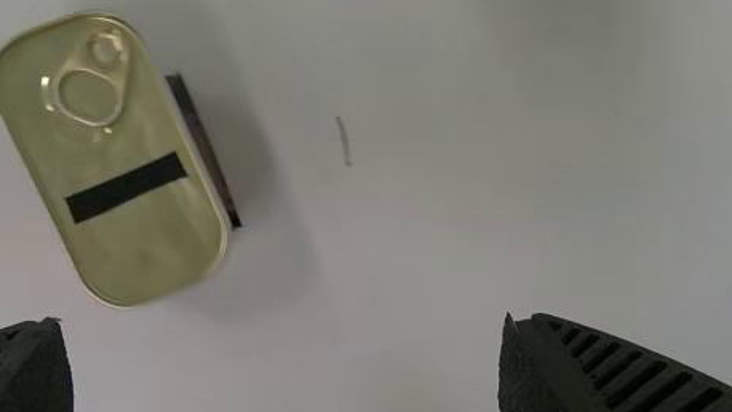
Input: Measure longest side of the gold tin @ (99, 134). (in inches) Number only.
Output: 3.9
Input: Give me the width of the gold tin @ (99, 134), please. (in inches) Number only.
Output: 2.2
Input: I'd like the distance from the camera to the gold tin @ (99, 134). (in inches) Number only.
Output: 8.7
